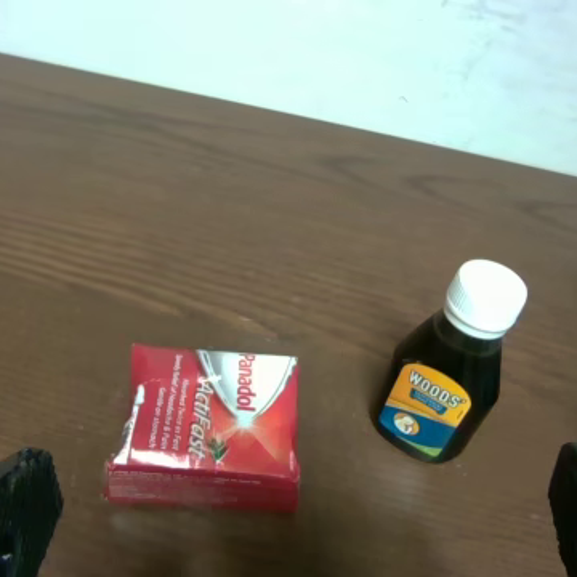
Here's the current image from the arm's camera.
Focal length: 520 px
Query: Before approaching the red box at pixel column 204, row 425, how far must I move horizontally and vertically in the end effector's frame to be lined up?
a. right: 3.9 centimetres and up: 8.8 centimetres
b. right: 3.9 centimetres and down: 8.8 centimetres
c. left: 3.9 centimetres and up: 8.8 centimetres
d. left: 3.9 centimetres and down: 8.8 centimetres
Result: d. left: 3.9 centimetres and down: 8.8 centimetres
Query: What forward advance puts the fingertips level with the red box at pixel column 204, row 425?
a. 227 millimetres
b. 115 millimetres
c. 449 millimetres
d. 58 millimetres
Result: b. 115 millimetres
